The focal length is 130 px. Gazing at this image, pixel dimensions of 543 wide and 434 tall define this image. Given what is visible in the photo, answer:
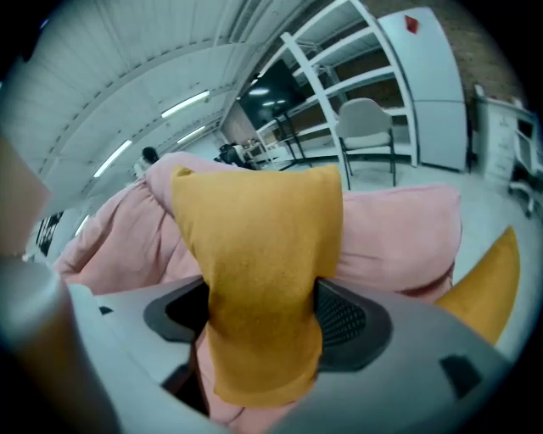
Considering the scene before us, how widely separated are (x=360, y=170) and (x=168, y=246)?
5.945 feet

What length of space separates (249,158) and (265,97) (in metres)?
2.198

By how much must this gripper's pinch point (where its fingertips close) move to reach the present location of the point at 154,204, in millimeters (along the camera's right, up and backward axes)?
(-260, 83, -147)

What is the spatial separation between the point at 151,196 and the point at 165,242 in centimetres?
13.1

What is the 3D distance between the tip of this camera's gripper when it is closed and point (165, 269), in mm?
245

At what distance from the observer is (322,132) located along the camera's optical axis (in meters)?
2.116

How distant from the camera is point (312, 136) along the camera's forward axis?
2345 mm

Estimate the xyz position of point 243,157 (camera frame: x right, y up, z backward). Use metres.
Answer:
(-0.595, 1.694, -3.414)

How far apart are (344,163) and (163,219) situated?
1445mm

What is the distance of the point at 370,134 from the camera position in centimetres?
67.5

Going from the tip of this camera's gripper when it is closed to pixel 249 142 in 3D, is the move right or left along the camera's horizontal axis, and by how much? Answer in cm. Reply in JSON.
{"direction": "left", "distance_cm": 49.4}

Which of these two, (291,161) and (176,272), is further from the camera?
(291,161)

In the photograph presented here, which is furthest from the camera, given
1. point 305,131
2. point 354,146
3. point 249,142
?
point 249,142

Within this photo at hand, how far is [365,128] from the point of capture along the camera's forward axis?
669 millimetres

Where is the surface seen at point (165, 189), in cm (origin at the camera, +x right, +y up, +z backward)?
(-22.8, 6.3, -24.7)

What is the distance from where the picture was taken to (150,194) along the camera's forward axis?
0.853ft

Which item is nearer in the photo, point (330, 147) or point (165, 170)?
point (165, 170)

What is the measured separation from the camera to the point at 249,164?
363.6 cm

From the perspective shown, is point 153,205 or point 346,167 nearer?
point 153,205

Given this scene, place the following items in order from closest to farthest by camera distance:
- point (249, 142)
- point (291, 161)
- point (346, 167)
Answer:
point (346, 167) < point (291, 161) < point (249, 142)

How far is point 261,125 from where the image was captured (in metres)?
2.103

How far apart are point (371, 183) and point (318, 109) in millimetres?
1783

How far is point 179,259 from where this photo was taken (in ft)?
0.768

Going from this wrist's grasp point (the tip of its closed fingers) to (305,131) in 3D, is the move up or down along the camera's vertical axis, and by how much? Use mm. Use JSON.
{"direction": "up", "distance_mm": 1418}

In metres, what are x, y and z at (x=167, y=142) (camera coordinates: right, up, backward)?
(-3.582, 2.734, -3.651)

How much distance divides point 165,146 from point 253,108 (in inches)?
154.29
